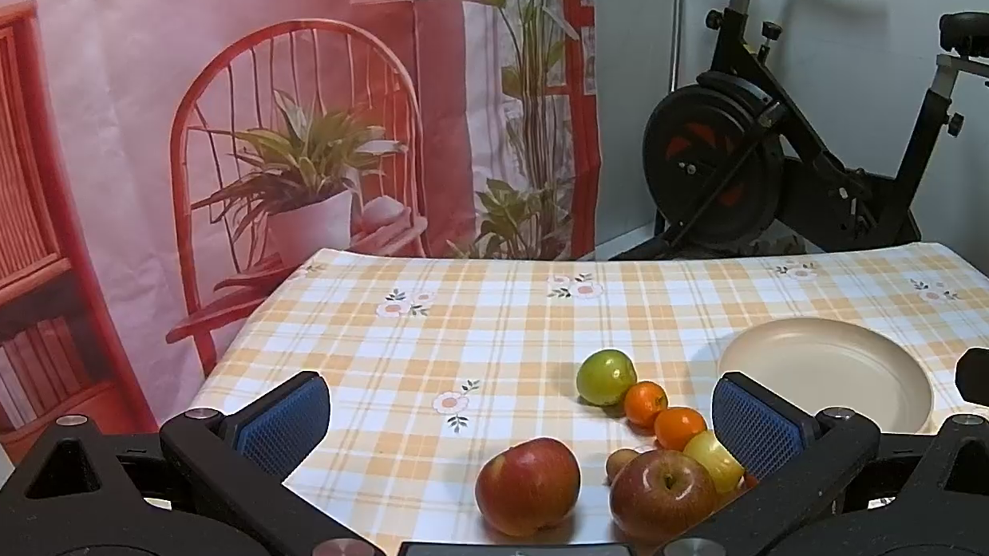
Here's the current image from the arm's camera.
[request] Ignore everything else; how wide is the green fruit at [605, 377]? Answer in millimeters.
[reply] 42 mm.
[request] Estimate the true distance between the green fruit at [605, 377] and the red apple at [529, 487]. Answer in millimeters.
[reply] 140 mm.
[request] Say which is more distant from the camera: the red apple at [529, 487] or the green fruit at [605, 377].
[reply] The green fruit.
